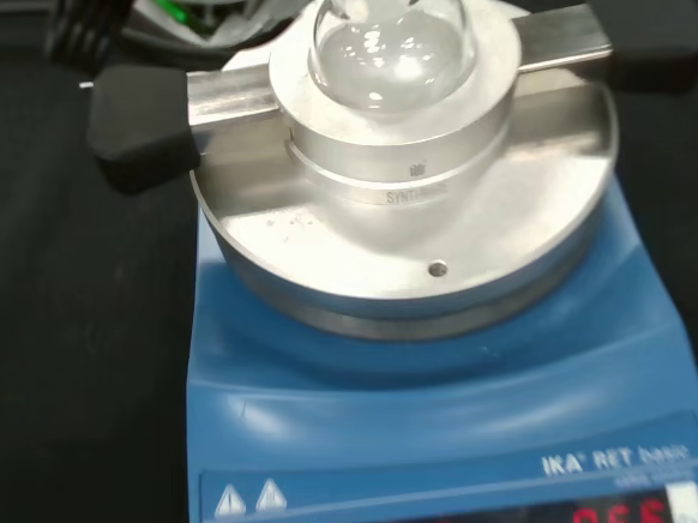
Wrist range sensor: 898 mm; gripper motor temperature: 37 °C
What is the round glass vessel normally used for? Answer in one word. Containing
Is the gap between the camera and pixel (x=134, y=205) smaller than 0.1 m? no
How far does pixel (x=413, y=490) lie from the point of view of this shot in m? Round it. 0.23
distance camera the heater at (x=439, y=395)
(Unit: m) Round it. 0.24
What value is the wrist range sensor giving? The wrist range sensor reads 898 mm.
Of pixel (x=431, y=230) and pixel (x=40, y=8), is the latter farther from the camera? yes
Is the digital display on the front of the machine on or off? It is on
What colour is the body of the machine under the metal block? Blue
